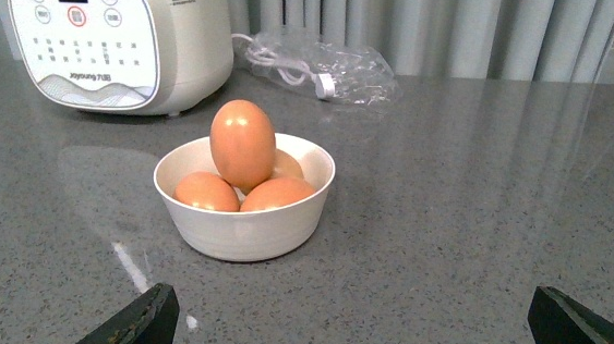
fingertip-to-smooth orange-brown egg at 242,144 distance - 18 centimetres.
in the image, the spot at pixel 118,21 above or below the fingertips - Above.
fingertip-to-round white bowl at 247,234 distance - 16 centimetres.
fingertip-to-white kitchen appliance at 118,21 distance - 41 centimetres.
